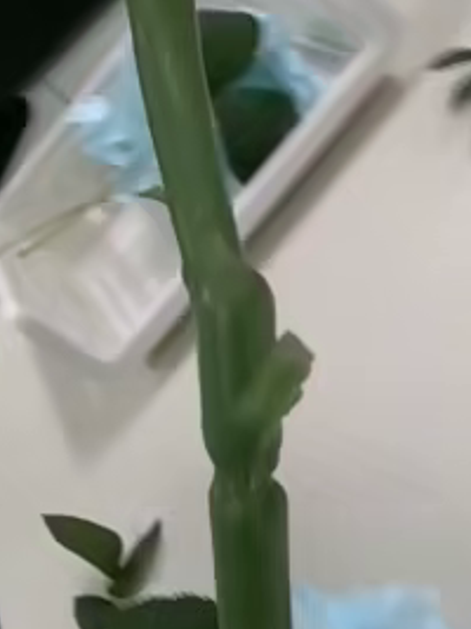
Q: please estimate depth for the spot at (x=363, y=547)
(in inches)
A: approximately 19.4 in
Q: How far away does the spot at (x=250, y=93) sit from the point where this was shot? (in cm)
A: approximately 75.6 cm
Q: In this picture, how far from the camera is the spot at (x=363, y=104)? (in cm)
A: approximately 74.7 cm
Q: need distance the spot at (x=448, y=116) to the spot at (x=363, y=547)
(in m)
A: approximately 0.320 m
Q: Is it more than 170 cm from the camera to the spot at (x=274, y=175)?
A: no
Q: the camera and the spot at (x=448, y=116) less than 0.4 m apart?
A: no
